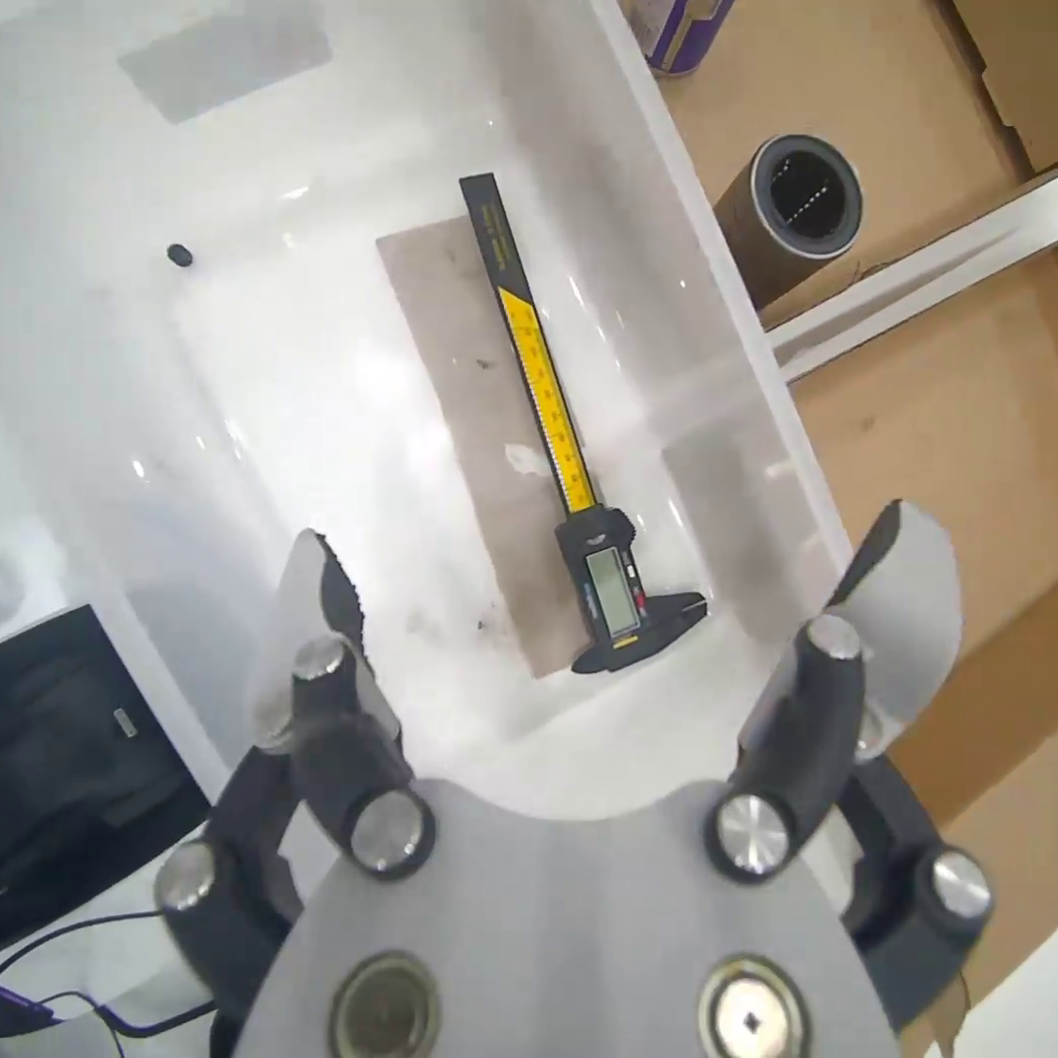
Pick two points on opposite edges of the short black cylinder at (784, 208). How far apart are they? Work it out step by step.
True span ≈ 4.6 cm
Edge pixels: (751, 160), (823, 265)
Span in the image = √((823 - 751)² + (265 - 160)²) = 127 px
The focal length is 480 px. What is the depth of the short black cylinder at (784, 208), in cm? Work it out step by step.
Depth = focal length × true span / span in the image = 480 × 4.6 / 127 = 17.4 cm
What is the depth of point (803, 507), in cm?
15.4
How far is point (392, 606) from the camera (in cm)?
21.3
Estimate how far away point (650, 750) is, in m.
0.243
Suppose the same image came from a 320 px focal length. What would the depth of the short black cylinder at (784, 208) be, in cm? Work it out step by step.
Depth = focal length × true span / span in the image = 320 × 4.6 / 127 = 11.6 cm
